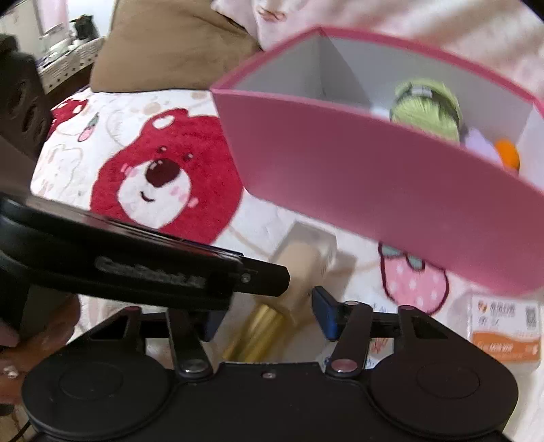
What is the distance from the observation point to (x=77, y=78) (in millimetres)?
782

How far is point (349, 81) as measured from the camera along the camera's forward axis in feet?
0.871

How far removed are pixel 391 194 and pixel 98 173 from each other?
0.337m

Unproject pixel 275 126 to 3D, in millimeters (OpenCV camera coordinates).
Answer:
(3, -64, 143)

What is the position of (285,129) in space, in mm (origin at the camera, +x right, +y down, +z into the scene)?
(9, -61, 141)

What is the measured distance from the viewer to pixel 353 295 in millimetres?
162

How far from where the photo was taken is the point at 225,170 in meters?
0.244

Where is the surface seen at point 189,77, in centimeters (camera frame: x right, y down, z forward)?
(-13.0, -25.2, 34.0)

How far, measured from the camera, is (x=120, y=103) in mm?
397

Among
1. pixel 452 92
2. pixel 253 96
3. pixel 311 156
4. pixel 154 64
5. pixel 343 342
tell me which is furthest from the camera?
pixel 154 64

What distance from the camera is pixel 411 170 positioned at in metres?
0.118

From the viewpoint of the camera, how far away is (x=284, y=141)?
15.1cm

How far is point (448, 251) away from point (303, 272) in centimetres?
11.3

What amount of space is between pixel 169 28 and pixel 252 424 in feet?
1.722

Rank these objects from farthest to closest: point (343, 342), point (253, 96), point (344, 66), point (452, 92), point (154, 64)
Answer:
point (154, 64) → point (344, 66) → point (452, 92) → point (253, 96) → point (343, 342)

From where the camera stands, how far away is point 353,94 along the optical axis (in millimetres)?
279

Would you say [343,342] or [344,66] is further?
[344,66]

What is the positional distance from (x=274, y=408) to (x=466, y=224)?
14.8cm

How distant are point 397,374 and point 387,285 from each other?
12.4 centimetres

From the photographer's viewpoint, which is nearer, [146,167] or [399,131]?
[399,131]

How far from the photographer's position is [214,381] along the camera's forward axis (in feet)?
0.172

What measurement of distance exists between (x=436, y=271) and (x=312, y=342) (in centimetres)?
10.8

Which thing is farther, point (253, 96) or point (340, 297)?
point (340, 297)
